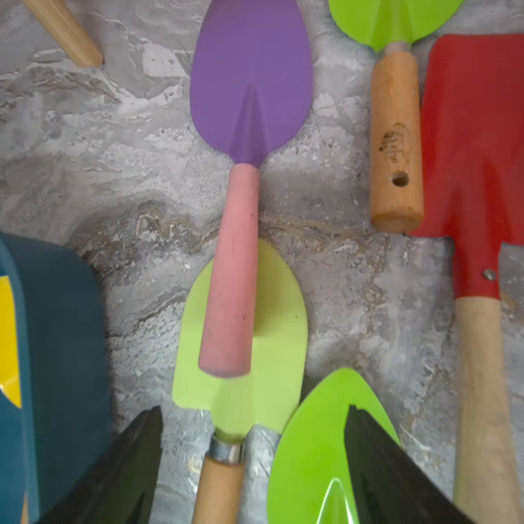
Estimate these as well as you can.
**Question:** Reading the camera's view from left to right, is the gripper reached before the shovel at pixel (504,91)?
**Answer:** yes

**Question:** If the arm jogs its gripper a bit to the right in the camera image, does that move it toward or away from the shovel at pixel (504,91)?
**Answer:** toward

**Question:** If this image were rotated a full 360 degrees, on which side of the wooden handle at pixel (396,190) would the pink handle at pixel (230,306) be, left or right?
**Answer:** left

